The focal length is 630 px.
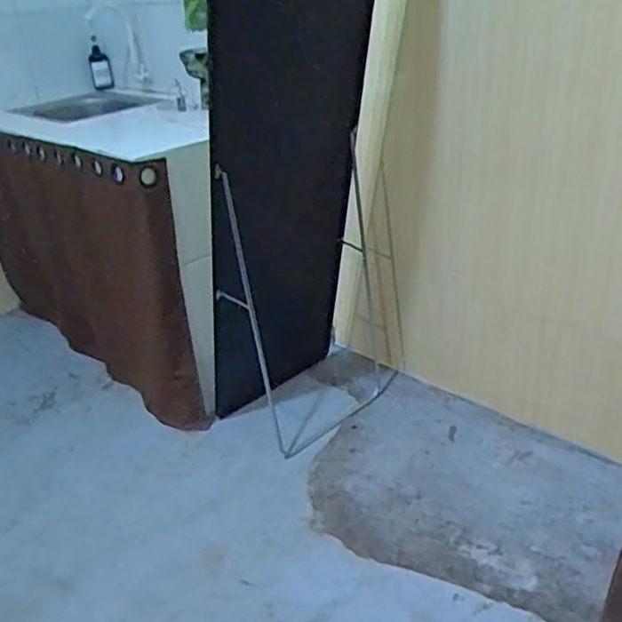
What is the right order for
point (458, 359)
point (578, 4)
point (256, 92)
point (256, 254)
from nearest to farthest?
point (578, 4), point (256, 92), point (256, 254), point (458, 359)

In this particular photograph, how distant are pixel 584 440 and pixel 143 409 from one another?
123.5 centimetres

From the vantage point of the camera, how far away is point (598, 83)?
1.325 m

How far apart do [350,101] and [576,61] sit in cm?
53.8

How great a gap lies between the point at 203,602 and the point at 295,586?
194 mm

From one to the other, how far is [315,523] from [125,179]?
1002 millimetres

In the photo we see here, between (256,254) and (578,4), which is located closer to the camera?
(578,4)

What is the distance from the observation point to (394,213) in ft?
6.011

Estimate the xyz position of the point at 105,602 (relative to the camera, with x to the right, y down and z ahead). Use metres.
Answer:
(-0.427, 0.605, 1.314)

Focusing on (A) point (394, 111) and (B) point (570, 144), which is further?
(A) point (394, 111)

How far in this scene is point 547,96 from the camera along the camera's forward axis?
1.413m

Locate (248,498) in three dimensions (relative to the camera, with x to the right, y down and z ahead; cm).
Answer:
(-15.3, 45.8, 154.3)

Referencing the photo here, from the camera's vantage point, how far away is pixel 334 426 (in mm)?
1799

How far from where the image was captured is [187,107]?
6.960 feet

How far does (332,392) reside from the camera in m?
1.926

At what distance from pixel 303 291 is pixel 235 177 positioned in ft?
1.439

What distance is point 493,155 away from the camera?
1.550 metres

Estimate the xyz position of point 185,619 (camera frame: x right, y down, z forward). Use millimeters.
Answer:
(-252, 618, 1268)

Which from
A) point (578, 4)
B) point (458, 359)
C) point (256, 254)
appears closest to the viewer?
point (578, 4)

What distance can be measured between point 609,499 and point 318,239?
969mm

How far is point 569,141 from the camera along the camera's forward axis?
141.6 centimetres

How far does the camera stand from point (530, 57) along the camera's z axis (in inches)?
55.38

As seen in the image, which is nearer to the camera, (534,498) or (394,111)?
(534,498)
